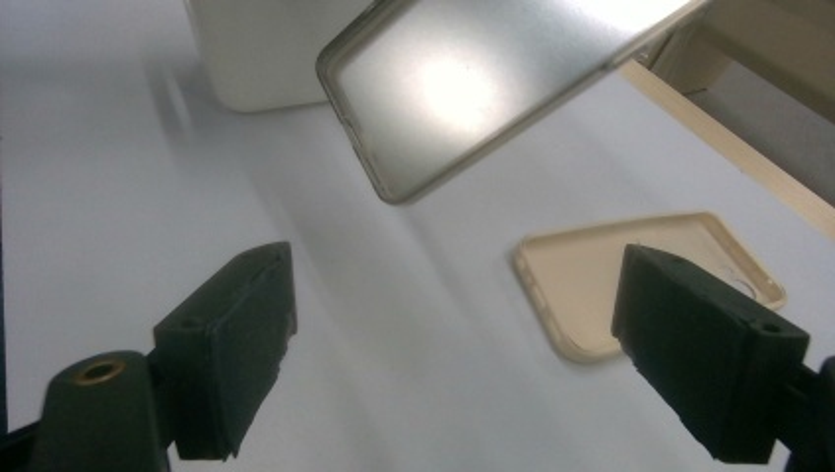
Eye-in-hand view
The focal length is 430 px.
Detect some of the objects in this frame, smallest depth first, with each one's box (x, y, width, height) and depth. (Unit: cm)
- beige plastic tray: [514, 212, 272, 150], 25.8 cm
- white plastic container: [185, 0, 187, 112], 26.5 cm

